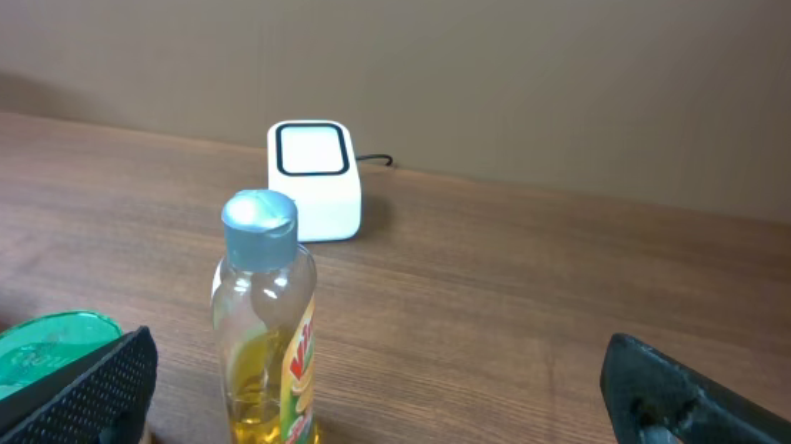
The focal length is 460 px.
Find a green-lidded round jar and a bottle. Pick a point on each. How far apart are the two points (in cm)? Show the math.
Green-lidded round jar: at (59, 337), depth ≈ 22.4 cm
Bottle: at (264, 293), depth ≈ 19.7 cm
Gap across the image ≈ 11.1 cm
Depth gap = 22.4 - 19.7 = 2.7 cm
Straight-line distance = sqrt(gap across the image^2 + depth gap^2) = sqrt(11.1^2 + 2.7^2) = 11.4 cm
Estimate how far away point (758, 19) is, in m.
0.486
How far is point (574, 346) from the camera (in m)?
0.356
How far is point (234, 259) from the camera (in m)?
0.194
